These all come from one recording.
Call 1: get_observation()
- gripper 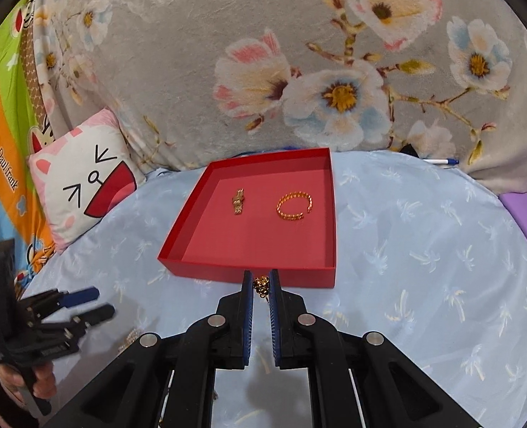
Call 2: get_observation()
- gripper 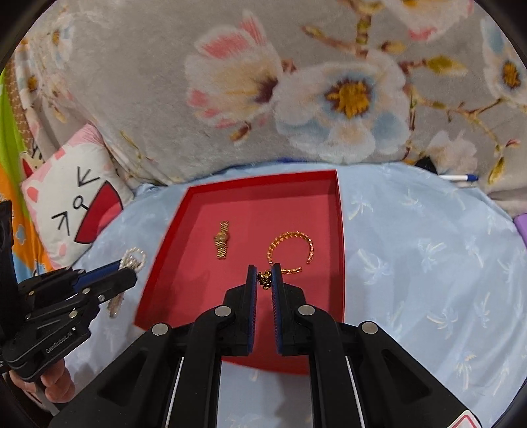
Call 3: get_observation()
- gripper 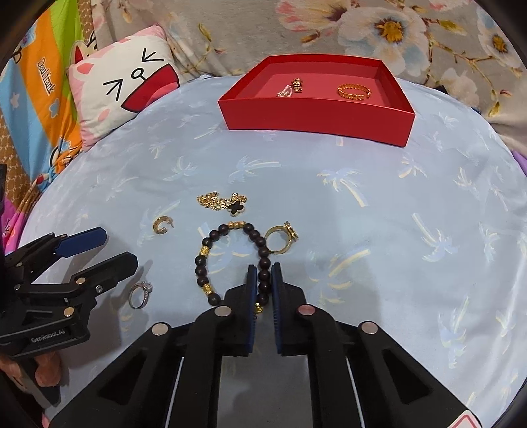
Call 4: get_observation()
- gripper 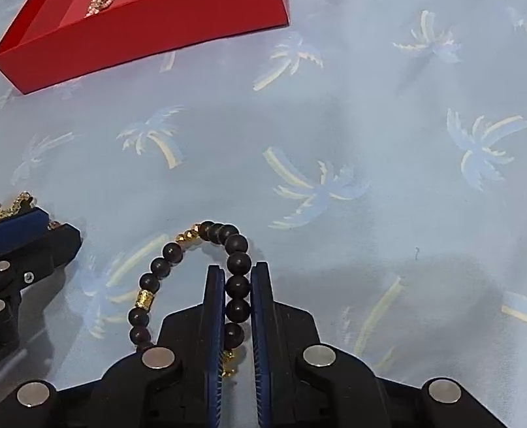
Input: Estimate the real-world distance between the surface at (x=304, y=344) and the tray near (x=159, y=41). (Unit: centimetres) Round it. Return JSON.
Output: {"result_cm": 24}
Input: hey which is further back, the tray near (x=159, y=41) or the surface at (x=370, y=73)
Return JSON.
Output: {"result": "tray near (x=159, y=41)"}
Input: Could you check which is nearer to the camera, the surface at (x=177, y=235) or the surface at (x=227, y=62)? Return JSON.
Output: {"result": "surface at (x=177, y=235)"}
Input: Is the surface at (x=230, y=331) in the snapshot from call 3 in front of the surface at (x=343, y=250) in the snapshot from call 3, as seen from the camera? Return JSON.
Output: {"result": true}
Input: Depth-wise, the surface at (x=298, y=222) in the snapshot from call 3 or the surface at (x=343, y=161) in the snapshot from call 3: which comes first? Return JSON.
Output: {"result": "surface at (x=298, y=222) in the snapshot from call 3"}
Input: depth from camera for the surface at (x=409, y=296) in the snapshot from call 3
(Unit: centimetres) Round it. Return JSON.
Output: {"result_cm": 10}
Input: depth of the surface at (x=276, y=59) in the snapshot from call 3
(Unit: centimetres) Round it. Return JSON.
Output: {"result_cm": 33}
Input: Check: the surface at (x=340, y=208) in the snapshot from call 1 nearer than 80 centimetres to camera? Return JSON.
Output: {"result": true}
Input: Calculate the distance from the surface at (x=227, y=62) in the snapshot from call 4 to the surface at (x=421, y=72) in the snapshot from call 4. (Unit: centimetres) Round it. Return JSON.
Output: {"result_cm": 12}
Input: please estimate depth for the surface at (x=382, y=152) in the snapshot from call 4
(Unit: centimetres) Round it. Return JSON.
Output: {"result_cm": 17}
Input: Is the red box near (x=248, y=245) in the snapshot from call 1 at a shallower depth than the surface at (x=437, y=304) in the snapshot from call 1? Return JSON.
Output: {"result": false}
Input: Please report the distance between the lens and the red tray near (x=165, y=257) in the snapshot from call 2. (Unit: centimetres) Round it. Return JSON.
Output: {"result_cm": 27}
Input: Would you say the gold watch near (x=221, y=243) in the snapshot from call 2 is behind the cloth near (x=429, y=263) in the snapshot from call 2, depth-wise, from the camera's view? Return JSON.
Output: {"result": true}
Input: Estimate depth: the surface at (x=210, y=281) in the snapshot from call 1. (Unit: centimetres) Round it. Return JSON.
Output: {"result_cm": 30}
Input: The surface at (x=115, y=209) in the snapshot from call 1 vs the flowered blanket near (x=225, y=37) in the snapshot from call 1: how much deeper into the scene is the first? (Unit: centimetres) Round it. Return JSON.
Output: {"result_cm": 21}
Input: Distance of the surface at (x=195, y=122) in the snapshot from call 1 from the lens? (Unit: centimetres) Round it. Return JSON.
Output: {"result_cm": 49}
